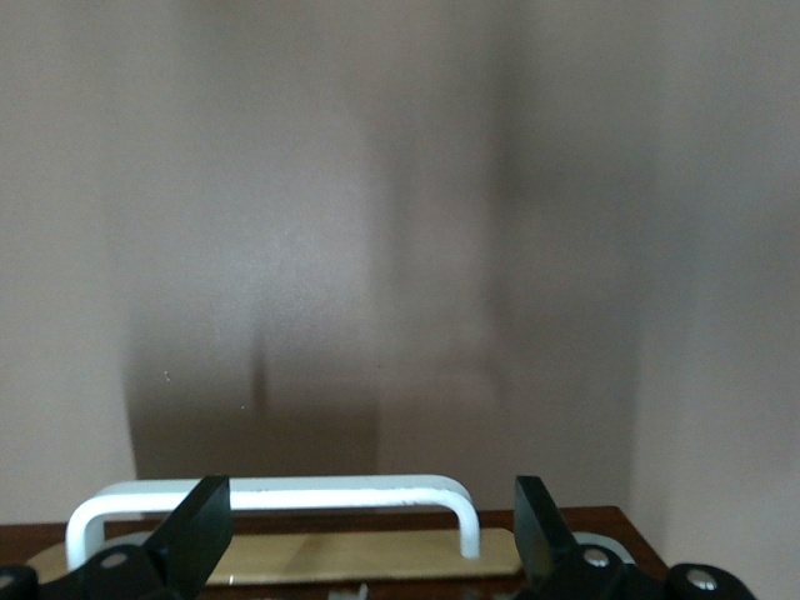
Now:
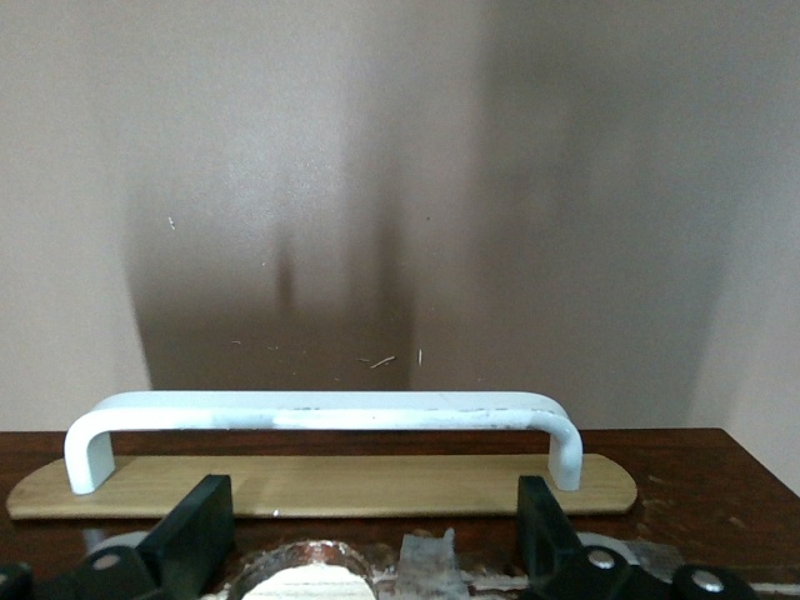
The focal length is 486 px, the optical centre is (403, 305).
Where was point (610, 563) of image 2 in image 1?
on the gripper
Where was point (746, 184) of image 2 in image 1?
[637, 334]
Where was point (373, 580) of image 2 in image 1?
out of view
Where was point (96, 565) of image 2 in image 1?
on the gripper
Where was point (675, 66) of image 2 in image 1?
[564, 249]
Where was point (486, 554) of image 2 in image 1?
out of view
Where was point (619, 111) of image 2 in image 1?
[525, 283]
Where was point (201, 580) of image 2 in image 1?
on the gripper
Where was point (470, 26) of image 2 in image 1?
[402, 227]
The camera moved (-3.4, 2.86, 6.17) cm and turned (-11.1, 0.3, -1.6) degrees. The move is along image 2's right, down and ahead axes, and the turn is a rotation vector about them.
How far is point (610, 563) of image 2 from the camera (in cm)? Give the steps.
Match in image 1: it moves with the camera, so can't triangulate
Depth ≈ 10.0 cm
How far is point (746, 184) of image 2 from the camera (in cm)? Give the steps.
Match in image 1: (637, 334)
Lens distortion: small
Without the rotation = (637, 334) rotated by (11.1, -0.3, 1.6) degrees = (636, 246)
Disparity in x = 636 − 746 = -110 px
Pixels from centre = 636 − 403 = 233 px
Depth = (focal length × move right − pixels from centre × move ahead) ÷ disparity = (486 × (-3.4) − 233 × 6.17) ÷ (-110) = (-1652.4 − 1437.61) ÷ (-110) = -3090.01 ÷ (-110) = 28.1 cm
